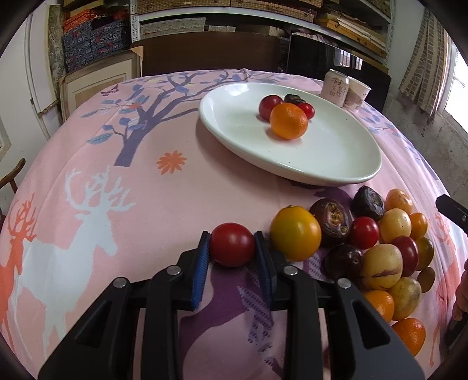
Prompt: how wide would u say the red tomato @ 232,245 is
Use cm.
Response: 2.7 cm.

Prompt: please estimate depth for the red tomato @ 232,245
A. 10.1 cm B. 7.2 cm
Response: A

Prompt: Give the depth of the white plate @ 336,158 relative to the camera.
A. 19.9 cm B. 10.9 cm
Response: A

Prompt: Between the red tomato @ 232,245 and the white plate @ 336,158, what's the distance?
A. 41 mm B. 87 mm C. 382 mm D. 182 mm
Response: D

